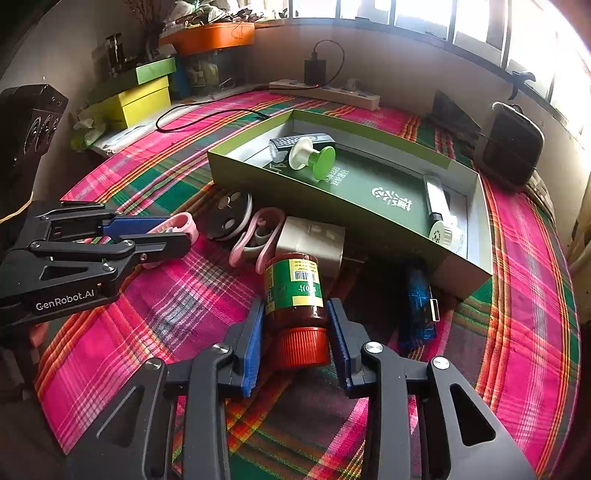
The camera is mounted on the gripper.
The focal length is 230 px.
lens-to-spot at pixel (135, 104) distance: 345 millimetres
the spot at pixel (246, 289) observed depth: 137 millimetres
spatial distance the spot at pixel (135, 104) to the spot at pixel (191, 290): 509 millimetres
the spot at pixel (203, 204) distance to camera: 187 millimetres
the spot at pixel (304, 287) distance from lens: 105 millimetres
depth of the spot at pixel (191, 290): 134 millimetres
